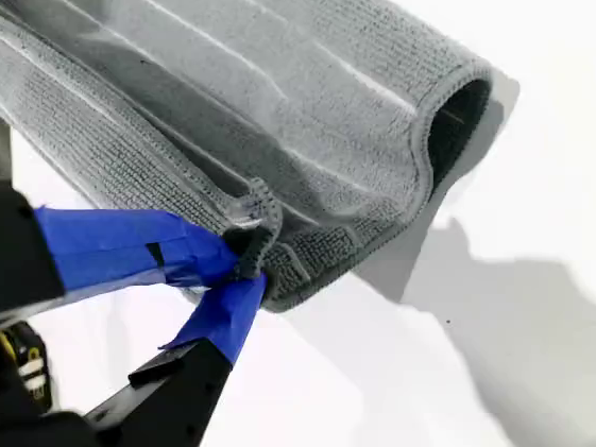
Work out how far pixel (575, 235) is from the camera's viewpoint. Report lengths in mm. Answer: Somewhere near 161 mm.
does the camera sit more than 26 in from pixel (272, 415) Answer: No
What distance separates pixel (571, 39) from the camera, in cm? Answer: Maybe 15.0 cm.
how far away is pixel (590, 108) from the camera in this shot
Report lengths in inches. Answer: 5.9 in, roughly.
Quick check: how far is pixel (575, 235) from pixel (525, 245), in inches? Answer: 0.7 in or so.
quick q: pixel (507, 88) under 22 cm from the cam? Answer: Yes
